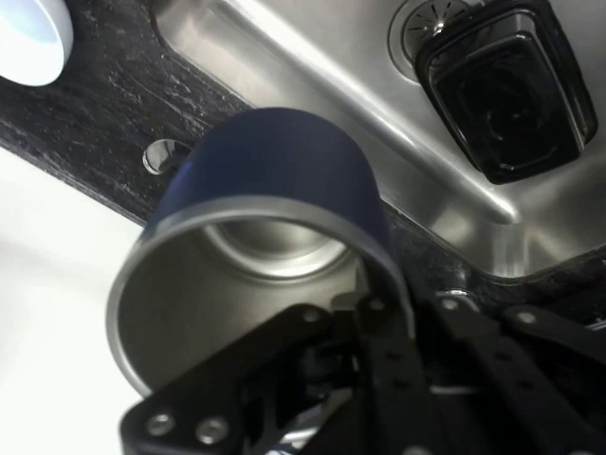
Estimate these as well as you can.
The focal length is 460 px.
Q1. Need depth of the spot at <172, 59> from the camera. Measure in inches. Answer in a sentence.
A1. The depth of the spot at <172, 59> is 18 inches.

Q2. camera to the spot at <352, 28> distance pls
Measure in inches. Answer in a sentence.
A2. The range from the camera to the spot at <352, 28> is 21 inches.

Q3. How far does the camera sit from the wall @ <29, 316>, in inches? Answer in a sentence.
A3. The estimated depth of the wall @ <29, 316> from the camera is 22 inches.

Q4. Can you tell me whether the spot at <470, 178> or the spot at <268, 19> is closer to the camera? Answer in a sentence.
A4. Looking at the spot at <470, 178> and the spot at <268, 19>, the camera sits closer to the spot at <268, 19>.

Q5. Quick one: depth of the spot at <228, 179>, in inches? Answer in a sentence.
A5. The camera depth at the spot at <228, 179> is 5 inches.

